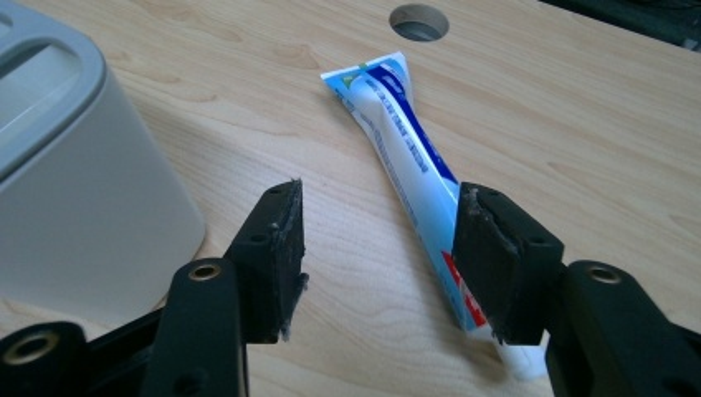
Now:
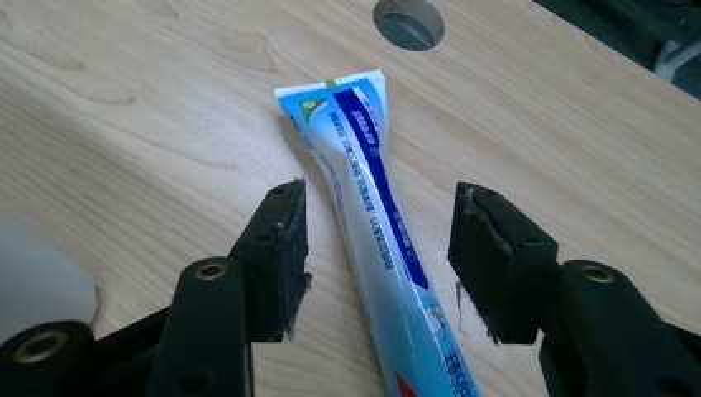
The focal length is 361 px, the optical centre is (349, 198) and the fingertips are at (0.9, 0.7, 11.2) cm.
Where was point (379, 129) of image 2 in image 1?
[405, 86]
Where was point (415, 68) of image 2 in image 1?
[429, 54]
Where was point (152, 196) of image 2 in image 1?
[236, 159]
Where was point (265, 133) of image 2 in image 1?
[315, 109]
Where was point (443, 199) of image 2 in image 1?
[468, 145]
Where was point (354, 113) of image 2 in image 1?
[384, 77]
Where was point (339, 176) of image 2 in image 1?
[378, 125]
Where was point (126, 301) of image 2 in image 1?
[225, 231]
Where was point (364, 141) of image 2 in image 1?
[394, 92]
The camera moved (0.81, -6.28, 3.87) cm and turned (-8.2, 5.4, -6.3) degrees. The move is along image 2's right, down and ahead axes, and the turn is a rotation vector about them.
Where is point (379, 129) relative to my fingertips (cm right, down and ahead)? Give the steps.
Same point in image 1: (405, 86)
Lens distortion: small
Corrected for the turn = (405, 86) rotated by (8.2, -5.4, 6.3) degrees = (388, 34)
Parallax in y = 34 - 129 = -95 px
Pixels from centre = 34 - 198 = -164 px
Depth = (focal length * move down - pixels from centre * move ahead) / parallax = (361 * (-6.28) - (-164) * 3.87) / (-95) = (-2267.08 - (-634.68)) / (-95) = -1632.4 / (-95) = 17.2 cm
Right of the camera = (x - centre x) * depth / focal length = (379 - 349) * 17.2 / 361 = 1.4 cm
Down from the camera = (y - centre y) * depth / focal length = (129 - 198) * 17.2 / 361 = -3.3 cm
From the fingertips = (right, down, depth) - fingertips = (1.4, -3.3, 17.2) - (0.9, 0.7, 11.2) = (0.5, -4.0, 6.0) cm
Between the fingers? no
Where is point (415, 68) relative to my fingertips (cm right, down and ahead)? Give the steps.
Same point in image 1: (429, 54)
Lens distortion: small
Corrected for the turn = (429, 54) rotated by (8.2, -5.4, 6.3) degrees = (417, 2)
Parallax in y = 2 - 68 = -66 px
Pixels from centre = 2 - 198 = -196 px
Depth = (focal length * move down - pixels from centre * move ahead) / parallax = (361 * (-6.28) - (-196) * 3.87) / (-66) = (-2267.08 - (-758.52)) / (-66) = -1508.56 / (-66) = 22.9 cm
Right of the camera = (x - centre x) * depth / focal length = (415 - 349) * 22.9 / 361 = 4.2 cm
Down from the camera = (y - centre y) * depth / focal length = (68 - 198) * 22.9 / 361 = -8.2 cm
From the fingertips = (right, down, depth) - fingertips = (4.2, -8.2, 22.9) - (0.9, 0.7, 11.2) = (3.3, -8.9, 11.7) cm
Between the fingers? no
